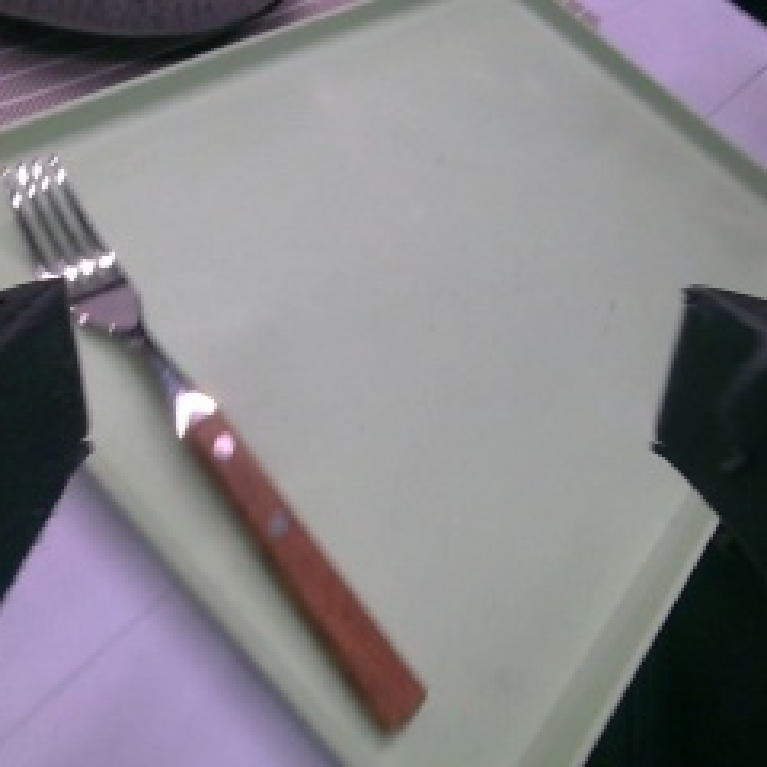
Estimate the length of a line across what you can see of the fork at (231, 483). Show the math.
Physical size ~ 21.8 cm
Edges: (13, 167), (401, 727)
Apparent size = sqrt((401 - 13)**2 + (727 - 167)**2) = 681 px
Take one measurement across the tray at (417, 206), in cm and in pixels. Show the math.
Physical size ~ 26.9 cm
Edges: (206, 56), (674, 598)
Apparent size = sqrt((674 - 206)**2 + (598 - 56)**2) = 716 px
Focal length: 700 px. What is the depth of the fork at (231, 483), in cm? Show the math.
Depth = focal length * physical size / apparent size = 700 * 21.8 / 681 = 22.4 cm
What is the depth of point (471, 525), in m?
0.225
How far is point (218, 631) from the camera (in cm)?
18.8
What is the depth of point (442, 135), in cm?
32.4
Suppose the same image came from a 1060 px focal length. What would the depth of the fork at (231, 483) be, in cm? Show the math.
Depth = focal length * physical size / apparent size = 1060 * 21.8 / 681 = 33.9 cm
